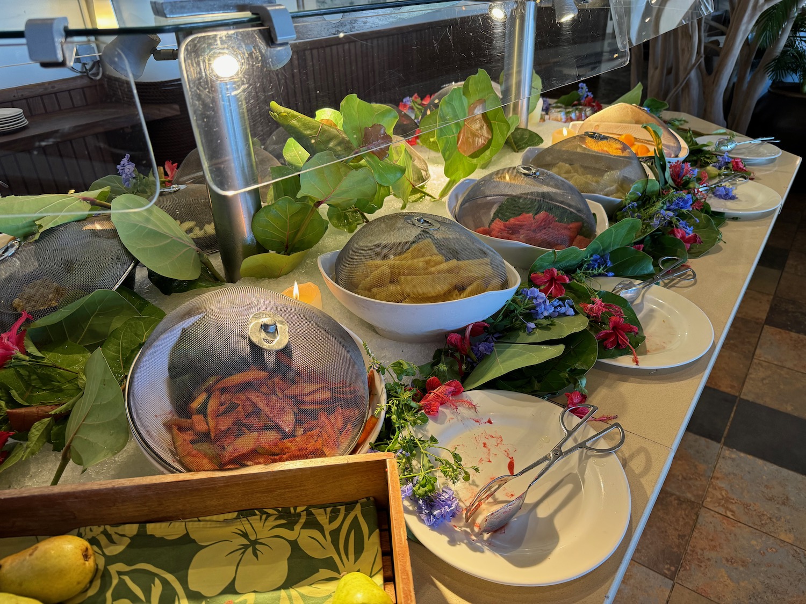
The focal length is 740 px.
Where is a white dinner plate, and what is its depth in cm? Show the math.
Location: (549, 507)
Endpoints: (441, 409), (597, 565)
Size in pixels = sqrt((597 - 441)^2 + (565 - 409)^2) = 221 px
True size ≈ 26.2 cm
Distance = focal length * true size / size in pixels = 740 * 26.2 / 221 = 87.7 cm
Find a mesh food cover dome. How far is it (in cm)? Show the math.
Location: (247, 383)
Endpoints: (127, 392), (366, 375)
Size in pixels = sqrt((366 - 127)^2 + (392 - 375)^2) = 240 px
True size ≈ 26.8 cm
Distance = focal length * true size / size in pixels = 740 * 26.8 / 240 = 82.6 cm
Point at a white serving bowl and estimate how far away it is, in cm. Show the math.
Location: (418, 314)
Endpoints: (336, 298), (505, 303)
Size in pixels = sqrt((505 - 336)^2 + (303 - 298)^2) = 169 px
True size ≈ 22.6 cm
Distance = focal length * true size / size in pixels = 740 * 22.6 / 169 = 99.0 cm
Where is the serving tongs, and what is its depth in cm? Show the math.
Location: (546, 459)
Endpoints: (464, 520), (619, 423)
Size in pixels = sqrt((619 - 464)^2 + (520 - 423)^2) = 183 px
True size ≈ 21.2 cm
Distance = focal length * true size / size in pixels = 740 * 21.2 / 183 = 85.7 cm
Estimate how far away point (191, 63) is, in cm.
71.3
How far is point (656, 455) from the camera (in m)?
0.964
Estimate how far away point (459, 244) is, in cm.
103.8
